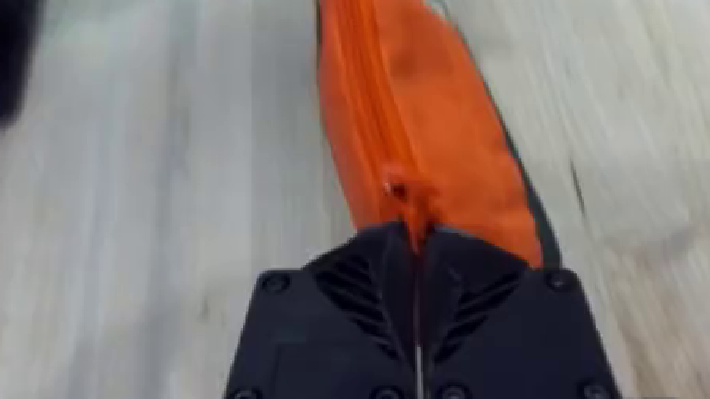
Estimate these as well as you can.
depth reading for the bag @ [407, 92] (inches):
9
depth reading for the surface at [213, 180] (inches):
14
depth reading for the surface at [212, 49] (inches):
16
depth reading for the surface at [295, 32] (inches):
15
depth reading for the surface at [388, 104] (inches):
9
